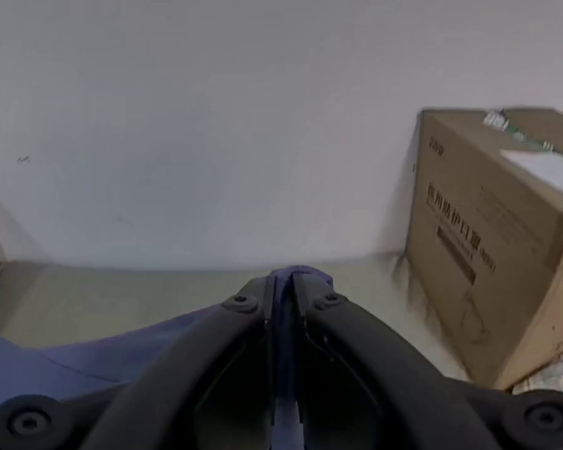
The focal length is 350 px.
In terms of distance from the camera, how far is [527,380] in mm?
648

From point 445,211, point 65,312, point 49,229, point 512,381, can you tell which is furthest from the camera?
point 49,229

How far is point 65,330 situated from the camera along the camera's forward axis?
0.887 m

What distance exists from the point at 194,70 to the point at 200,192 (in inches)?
14.15

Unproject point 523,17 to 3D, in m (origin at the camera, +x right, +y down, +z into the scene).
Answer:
(0.749, -0.575, 0.770)

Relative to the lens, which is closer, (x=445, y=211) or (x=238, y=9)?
(x=238, y=9)

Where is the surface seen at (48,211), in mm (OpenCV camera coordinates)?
(-787, 2, 1046)

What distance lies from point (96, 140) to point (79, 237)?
378mm

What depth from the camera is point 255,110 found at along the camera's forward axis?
0.903 meters

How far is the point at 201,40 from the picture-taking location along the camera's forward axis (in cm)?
78.9

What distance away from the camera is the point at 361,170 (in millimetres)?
1024

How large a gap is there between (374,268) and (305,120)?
1.746 feet

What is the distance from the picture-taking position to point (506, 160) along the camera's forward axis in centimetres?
62.4

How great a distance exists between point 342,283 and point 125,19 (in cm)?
97.5

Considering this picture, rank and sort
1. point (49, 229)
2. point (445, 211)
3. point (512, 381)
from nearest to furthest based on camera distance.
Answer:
point (512, 381) < point (445, 211) < point (49, 229)

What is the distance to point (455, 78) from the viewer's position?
2.872 ft

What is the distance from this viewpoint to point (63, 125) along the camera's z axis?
89.1 cm

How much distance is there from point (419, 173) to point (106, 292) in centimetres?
103.4

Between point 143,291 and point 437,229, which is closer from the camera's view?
point 437,229

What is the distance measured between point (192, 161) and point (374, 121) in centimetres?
53.0

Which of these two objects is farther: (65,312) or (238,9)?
(65,312)

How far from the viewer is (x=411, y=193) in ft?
3.553

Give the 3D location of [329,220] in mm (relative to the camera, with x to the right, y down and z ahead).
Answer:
(148, -12, 1110)
